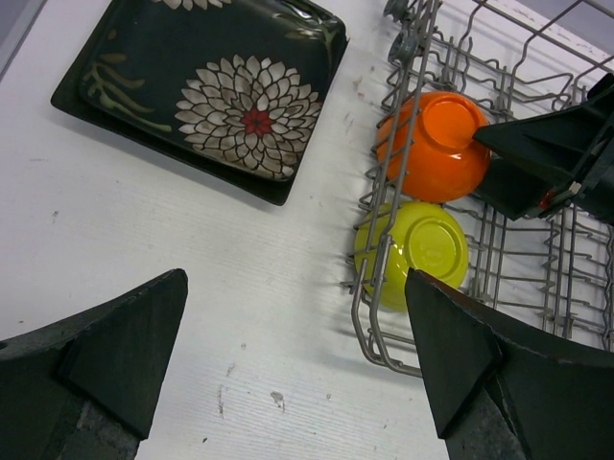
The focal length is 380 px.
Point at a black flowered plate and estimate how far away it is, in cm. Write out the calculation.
Location: (206, 91)
Opposite edges: (101, 18), (319, 114)
Span in pixels = √((319 − 101)² + (114 − 18)²) = 238 px
Physical span ≈ 20.3 cm
Distance from the camera = focal length × physical span ÷ span in pixels = 380 × 20.3 ÷ 238 = 32.4 cm
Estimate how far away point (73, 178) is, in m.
0.31
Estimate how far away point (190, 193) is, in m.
0.34
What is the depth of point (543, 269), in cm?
44.1
